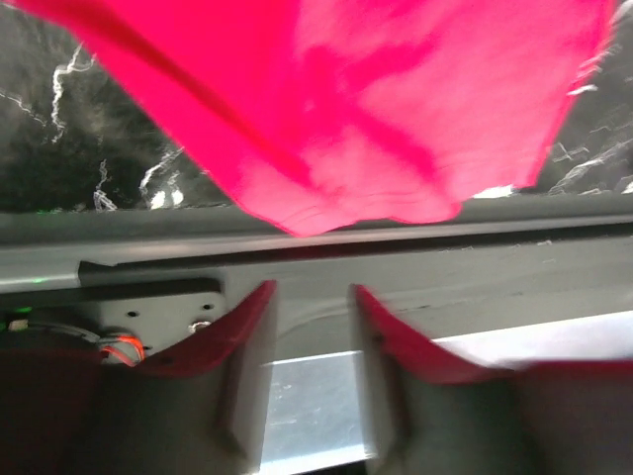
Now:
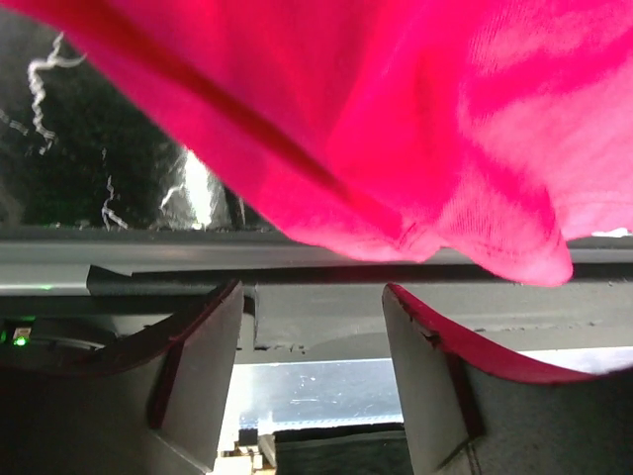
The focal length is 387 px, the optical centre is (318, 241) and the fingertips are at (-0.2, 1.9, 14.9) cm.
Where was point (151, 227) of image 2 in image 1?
[134, 207]
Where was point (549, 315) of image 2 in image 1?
[479, 285]
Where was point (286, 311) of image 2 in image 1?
[251, 293]
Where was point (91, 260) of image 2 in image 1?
[81, 256]
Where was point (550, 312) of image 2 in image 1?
[478, 282]
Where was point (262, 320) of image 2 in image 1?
[231, 305]
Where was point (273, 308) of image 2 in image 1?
[240, 290]
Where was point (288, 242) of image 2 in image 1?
[246, 220]
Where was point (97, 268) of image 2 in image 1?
[86, 263]
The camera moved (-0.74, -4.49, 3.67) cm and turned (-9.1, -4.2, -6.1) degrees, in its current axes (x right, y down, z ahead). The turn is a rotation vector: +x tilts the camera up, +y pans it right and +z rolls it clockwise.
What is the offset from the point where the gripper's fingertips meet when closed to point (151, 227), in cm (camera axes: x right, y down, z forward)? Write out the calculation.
In image 1: (134, 207)
Lens distortion: small
Corrected for the turn = (134, 207) rotated by (9.1, 4.2, 6.1) degrees = (171, 128)
Shift in y = 128 - 227 = -99 px
Pixels from centre = 128 - 241 = -113 px
Depth = (focal length · move down - pixels from centre · move ahead) / shift = (387 · (-4.49) - (-113) · 3.67) / (-99) = (-1737.63 - (-414.71)) / (-99) = -1322.92 / (-99) = 13.4 cm
Right of the camera = (x - centre x) · depth / focal length = (151 - 318) · 13.4 / 387 = -5.8 cm
Down from the camera = (y - centre y) · depth / focal length = (227 - 241) · 13.4 / 387 = -0.5 cm
Offset = (right, down, depth) - fingertips = (-5.8, -0.5, 13.4) - (-0.2, 1.9, 14.9) = (-5.6, -2.4, -1.5) cm
Between the fingers? no
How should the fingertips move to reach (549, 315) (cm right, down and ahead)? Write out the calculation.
In image 1: (479, 285)
Lens distortion: small
Corrected for the turn = (479, 285) rotated by (9.1, 4.2, 6.1) degrees = (509, 243)
Shift in y = 243 - 315 = -72 px
Pixels from centre = 243 - 241 = 2 px
Depth = (focal length · move down - pixels from centre · move ahead) / shift = (387 · (-4.49) - 2 · 3.67) / (-72) = (-1737.63 - 7.34) / (-72) = -1744.97 / (-72) = 24.2 cm
Right of the camera ≈ 14.6 cm
Down from the camera ≈ 4.7 cm
Offset = (right, down, depth) - fingertips = (14.6, 4.7, 24.2) - (-0.2, 1.9, 14.9) = (14.8, 2.8, 9.3) cm
Between the fingers? no
